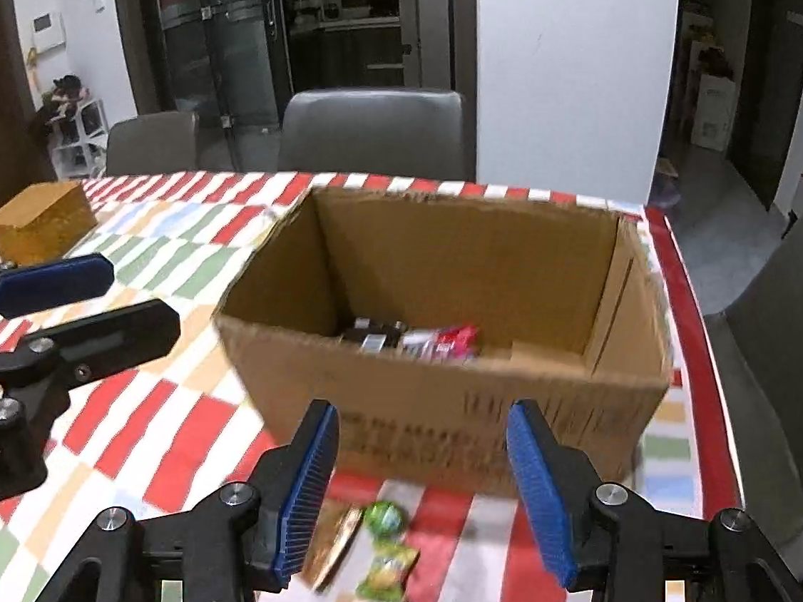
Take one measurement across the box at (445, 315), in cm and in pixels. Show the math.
Physical span ~ 19.5 cm
Edges: (431, 483), (455, 197)
Span in the image = sqrt((455 - 431)**2 + (483 - 197)**2) = 287 px
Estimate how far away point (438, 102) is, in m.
0.73
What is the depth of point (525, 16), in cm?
107.9
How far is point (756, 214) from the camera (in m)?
2.05
